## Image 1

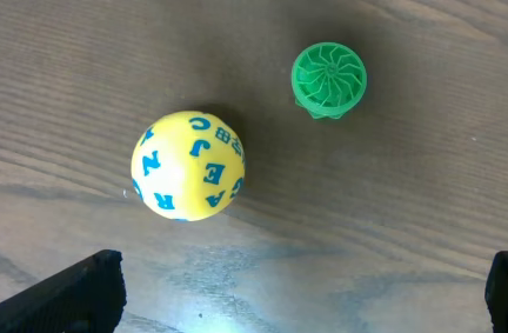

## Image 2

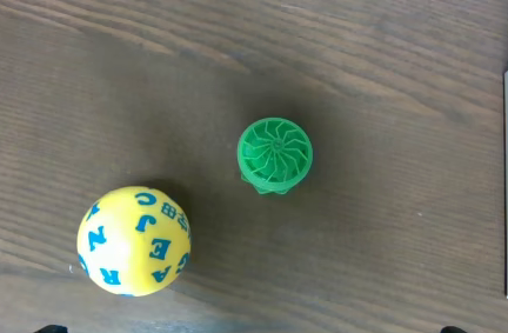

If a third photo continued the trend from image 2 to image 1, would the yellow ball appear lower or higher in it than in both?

Higher

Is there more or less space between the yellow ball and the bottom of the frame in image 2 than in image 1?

Less

